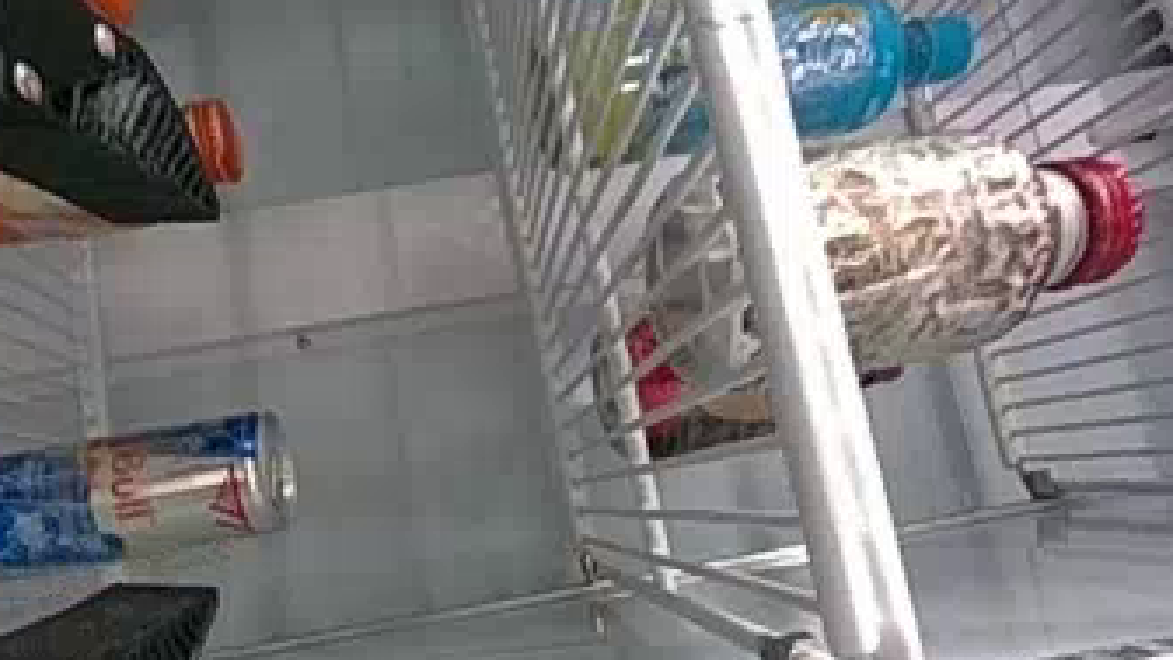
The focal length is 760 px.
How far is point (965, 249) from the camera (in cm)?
19.5
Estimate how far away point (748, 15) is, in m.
0.15
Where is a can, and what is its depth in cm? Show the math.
Position in the image: (148, 494)
Edge pixels: (107, 441), (128, 558)
Size in pixels = sqrt((128 - 107)^2 + (558 - 441)^2) = 119 px
Actual size: about 4.9 cm
Depth = focal length * actual size / size in pixels = 760 * 4.9 / 119 = 31.3 cm
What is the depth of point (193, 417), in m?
0.48
